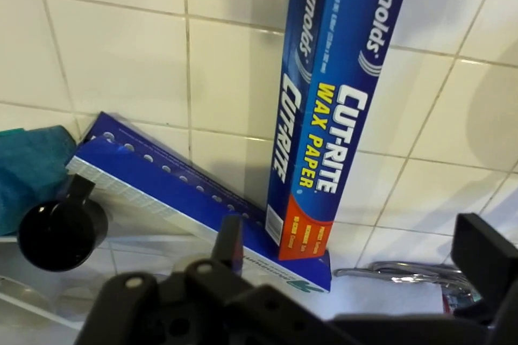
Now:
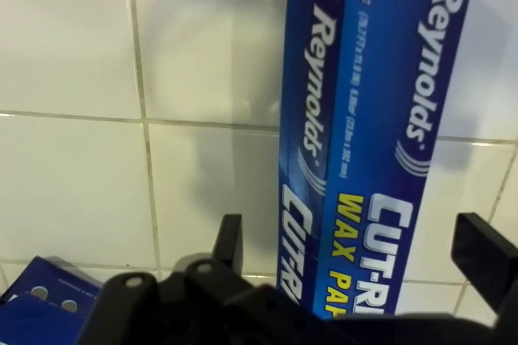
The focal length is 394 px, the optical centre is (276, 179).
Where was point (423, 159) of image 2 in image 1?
[377, 64]
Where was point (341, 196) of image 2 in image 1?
[320, 84]
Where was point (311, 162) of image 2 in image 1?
[303, 60]
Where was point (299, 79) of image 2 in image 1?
[300, 2]
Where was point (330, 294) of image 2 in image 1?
[308, 149]
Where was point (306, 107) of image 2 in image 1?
[303, 22]
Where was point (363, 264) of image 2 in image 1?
[331, 131]
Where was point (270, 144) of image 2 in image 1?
[277, 42]
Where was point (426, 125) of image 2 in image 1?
[380, 41]
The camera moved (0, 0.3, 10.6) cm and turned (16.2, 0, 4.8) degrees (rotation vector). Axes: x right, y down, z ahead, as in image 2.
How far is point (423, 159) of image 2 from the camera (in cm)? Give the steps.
Same point in image 1: (377, 64)
Lens distortion: small
With the camera's turn undone = (377, 64) rotated by (-16.2, 0, -4.8) degrees = (368, 171)
Parallax in x = 368 - 423 = -55 px
Pixels from centre = 368 - 276 = 92 px
Depth = (focal length · move right - pixels from centre · move ahead) / parallax = (394 · 0 - 92 · 10.6) / (-55) = (0 - 975.2) / (-55) = -975.2 / (-55) = 17.7 cm
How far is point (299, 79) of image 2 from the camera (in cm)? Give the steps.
Same point in image 1: (300, 2)
Lens distortion: small
With the camera's turn undone = (300, 2) rotated by (-16.2, 0, -4.8) degrees = (289, 122)
Parallax in y = 122 - 79 = 43 px
Pixels from centre = 122 - 179 = -57 px
Depth = (focal length · move down - pixels from centre · move ahead) / parallax = (394 · 0.3 - (-57) · 10.6) / 43 = (118.2 - (-604.2)) / 43 = 722.4 / 43 = 16.8 cm
